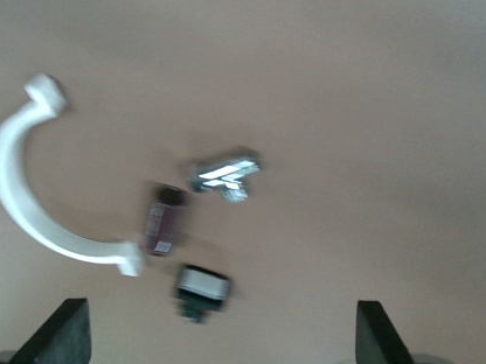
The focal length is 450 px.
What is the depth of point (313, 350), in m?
0.484
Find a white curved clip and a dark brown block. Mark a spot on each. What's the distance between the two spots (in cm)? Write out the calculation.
White curved clip: at (11, 182), depth ≈ 41.5 cm
Dark brown block: at (162, 221), depth ≈ 39.9 cm
Gap across the image ≈ 14.7 cm
Depth gap = 41.5 - 39.9 = 1.6 cm
Total distance = sqrt(gap across the image^2 + depth gap^2) = sqrt(14.7^2 + 1.6^2) = 14.8 cm
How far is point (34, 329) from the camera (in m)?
0.525
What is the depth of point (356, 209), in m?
0.398
